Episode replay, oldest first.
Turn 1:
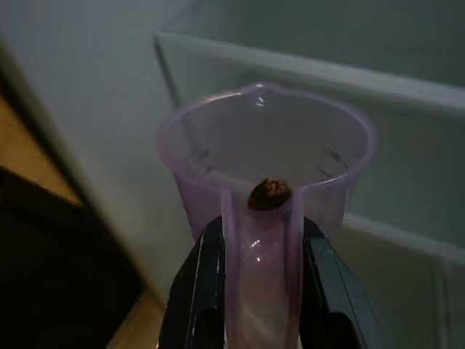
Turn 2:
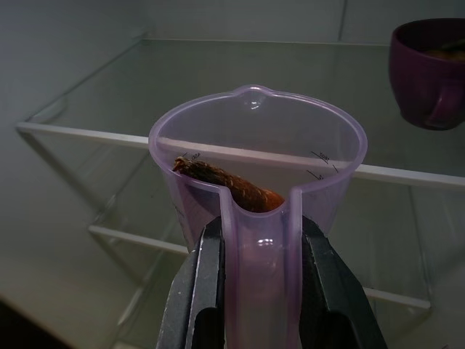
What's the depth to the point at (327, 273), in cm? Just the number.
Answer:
7.1
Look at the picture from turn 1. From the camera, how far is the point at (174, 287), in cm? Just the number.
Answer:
7.3
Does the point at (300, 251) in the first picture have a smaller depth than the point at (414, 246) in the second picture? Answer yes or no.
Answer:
Yes
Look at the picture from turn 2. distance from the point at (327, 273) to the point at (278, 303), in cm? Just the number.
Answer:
2.7
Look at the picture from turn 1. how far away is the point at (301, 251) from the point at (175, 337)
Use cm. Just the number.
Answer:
3.9
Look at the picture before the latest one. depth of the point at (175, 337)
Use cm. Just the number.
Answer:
6.1
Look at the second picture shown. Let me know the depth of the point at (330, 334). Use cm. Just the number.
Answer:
6.7
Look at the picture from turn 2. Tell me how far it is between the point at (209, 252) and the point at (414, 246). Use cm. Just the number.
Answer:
38.6
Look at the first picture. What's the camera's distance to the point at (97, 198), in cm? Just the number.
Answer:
30.8
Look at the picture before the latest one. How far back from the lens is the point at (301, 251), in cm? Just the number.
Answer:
8.0
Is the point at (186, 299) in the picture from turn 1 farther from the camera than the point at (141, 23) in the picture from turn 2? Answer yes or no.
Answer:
No
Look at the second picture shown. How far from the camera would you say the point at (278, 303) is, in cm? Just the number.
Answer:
9.0
